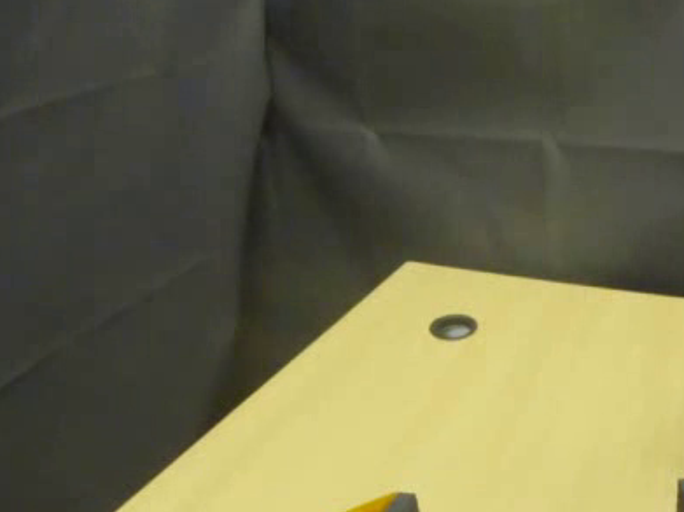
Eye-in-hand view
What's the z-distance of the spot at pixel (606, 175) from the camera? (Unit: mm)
727 millimeters
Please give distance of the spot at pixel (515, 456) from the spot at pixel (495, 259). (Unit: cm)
47.0 centimeters
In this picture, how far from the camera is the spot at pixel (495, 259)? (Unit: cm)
87.8 centimeters
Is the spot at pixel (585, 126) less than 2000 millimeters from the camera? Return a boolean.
true
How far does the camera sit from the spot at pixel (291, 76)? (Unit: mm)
979 millimeters
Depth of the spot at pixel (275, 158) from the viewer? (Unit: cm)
106.4 centimeters
